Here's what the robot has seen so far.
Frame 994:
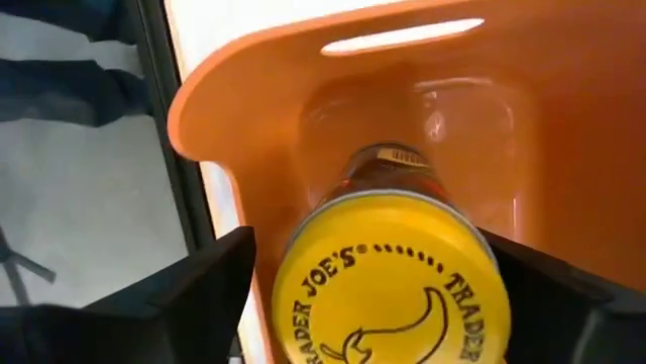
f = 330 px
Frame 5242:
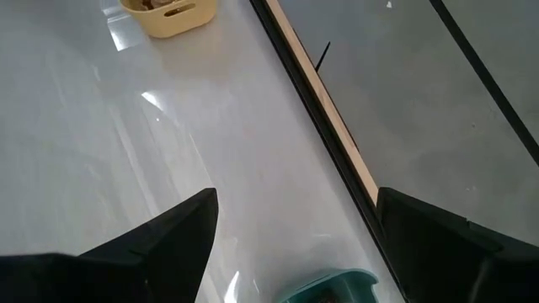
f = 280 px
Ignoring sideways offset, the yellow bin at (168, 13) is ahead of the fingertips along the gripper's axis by 344 mm.
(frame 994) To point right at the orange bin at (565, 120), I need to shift 85 mm to the right and 33 mm up.
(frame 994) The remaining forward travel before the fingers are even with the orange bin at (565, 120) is 36 mm.
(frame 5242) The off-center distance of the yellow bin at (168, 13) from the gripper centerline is 164 mm to the left.
